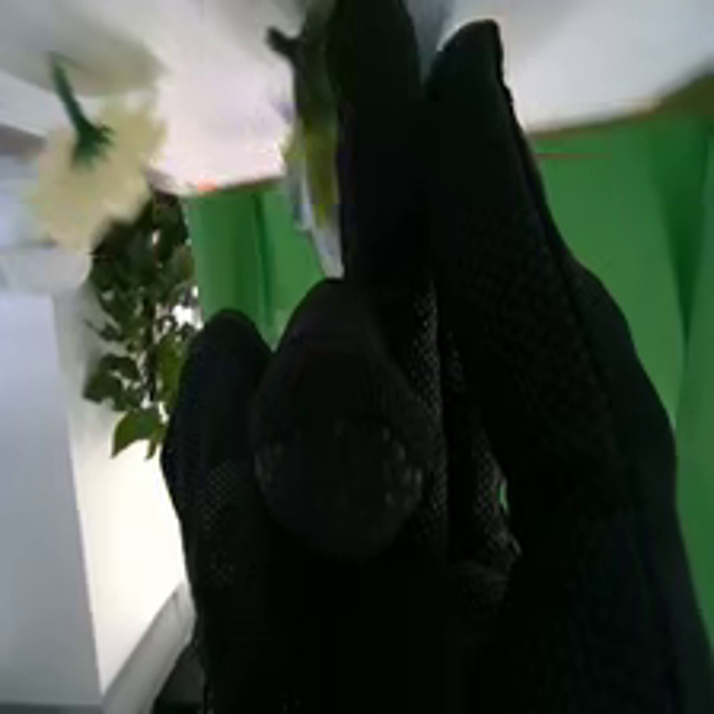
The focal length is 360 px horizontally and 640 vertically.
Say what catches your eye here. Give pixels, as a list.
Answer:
- cream flower (100,164)

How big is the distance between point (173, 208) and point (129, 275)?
407mm

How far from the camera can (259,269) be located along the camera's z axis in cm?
125.7

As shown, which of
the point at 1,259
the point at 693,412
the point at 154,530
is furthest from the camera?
the point at 154,530

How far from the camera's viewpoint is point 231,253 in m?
1.205

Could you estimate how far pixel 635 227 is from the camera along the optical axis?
3.524ft

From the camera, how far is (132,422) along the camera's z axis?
2.594 metres

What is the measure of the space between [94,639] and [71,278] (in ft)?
4.543

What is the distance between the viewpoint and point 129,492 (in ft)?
8.921

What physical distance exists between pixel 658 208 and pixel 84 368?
310.0 centimetres

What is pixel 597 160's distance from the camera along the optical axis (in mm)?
1063

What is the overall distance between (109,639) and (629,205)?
3.308m

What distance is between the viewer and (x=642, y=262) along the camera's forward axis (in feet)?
3.543

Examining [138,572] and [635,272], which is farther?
[138,572]

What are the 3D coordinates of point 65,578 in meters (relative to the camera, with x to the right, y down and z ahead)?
(-1.993, 0.853, 2.410)

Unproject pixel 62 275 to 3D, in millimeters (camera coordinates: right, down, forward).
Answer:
(-1823, -270, 2180)

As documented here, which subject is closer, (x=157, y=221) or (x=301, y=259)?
(x=301, y=259)

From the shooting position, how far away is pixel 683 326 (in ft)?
3.545
